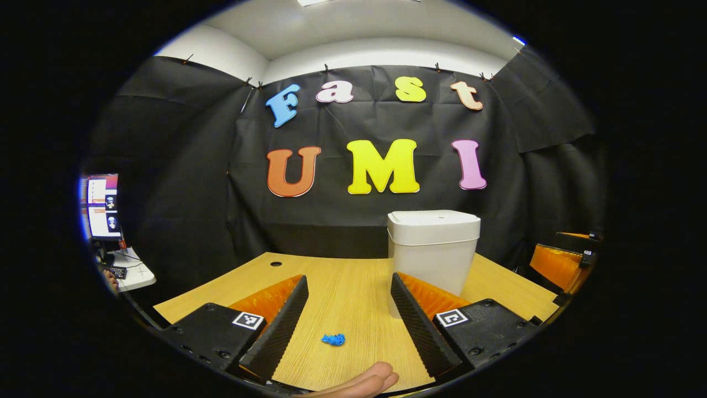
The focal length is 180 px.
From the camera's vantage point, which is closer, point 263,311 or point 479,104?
point 263,311

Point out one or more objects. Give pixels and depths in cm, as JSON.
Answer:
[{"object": "desk", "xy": [342, 287], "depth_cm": 47.0}]

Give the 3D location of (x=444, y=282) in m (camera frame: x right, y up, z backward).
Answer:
(0.187, -0.180, -0.286)

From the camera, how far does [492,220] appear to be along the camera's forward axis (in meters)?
0.690

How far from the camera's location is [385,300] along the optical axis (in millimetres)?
392

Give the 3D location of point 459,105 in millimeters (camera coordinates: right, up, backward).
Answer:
(587, 603, -685)

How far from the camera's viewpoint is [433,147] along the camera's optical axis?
0.729 metres

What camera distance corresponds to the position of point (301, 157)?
786 millimetres

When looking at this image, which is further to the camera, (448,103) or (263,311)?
(448,103)

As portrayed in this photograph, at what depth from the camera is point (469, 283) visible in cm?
41.2

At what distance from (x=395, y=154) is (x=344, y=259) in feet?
1.871

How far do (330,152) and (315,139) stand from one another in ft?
0.360

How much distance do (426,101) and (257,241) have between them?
1226 mm

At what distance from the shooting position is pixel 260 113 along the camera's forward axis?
0.787m

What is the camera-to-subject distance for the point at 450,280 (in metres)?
0.284

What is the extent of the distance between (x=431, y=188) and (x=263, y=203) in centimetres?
78.9

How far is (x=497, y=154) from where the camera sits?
2.186ft

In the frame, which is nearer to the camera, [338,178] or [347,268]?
[347,268]
